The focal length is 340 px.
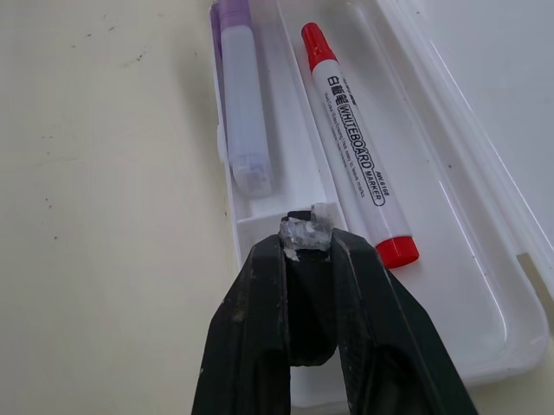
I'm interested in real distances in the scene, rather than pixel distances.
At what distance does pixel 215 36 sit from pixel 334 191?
98 millimetres

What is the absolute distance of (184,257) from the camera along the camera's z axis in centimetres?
14.2

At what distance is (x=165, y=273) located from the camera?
14.0cm

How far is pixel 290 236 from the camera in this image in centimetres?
9.3

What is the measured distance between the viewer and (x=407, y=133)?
151 millimetres

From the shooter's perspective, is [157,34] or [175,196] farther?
[157,34]

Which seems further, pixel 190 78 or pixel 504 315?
pixel 190 78

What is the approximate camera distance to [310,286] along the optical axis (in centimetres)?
8.6

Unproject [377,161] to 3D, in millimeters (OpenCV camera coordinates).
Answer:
(41, -18, 136)

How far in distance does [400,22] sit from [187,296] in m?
0.165

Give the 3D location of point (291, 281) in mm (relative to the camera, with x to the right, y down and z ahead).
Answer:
(4, 19, 87)

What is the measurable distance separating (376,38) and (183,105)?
0.107m

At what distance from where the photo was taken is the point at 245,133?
0.139 metres

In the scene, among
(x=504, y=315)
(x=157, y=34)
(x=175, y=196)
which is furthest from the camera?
(x=157, y=34)

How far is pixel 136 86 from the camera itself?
7.46 inches

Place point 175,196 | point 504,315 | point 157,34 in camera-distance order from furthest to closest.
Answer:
point 157,34, point 175,196, point 504,315

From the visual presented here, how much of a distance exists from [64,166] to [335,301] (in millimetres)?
153

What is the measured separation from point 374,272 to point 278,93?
0.402 feet

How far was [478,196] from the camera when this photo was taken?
13.1cm

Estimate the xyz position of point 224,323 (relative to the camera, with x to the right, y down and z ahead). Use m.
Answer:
(-0.010, 0.023, 0.067)

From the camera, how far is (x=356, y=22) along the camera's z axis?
0.612ft

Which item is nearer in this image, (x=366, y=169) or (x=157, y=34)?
(x=366, y=169)

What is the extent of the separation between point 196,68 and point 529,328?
7.53 inches
